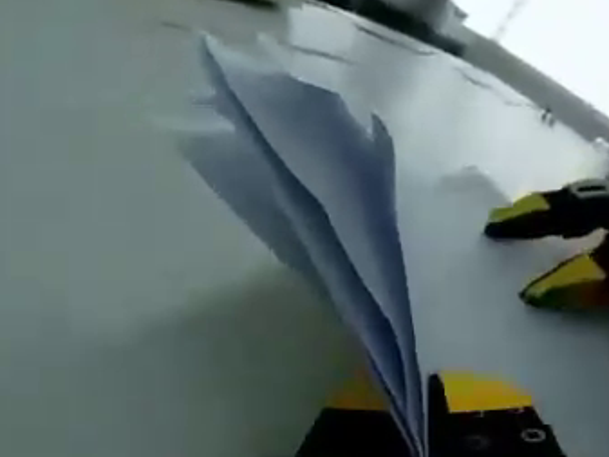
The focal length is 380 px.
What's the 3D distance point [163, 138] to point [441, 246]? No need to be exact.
~16 centimeters

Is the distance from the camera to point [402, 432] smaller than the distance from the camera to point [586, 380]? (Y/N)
Y

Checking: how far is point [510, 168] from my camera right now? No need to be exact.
~39 centimeters

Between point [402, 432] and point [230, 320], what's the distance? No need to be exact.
~7 centimeters

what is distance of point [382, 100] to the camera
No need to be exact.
~40 centimeters

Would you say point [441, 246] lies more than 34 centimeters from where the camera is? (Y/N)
N

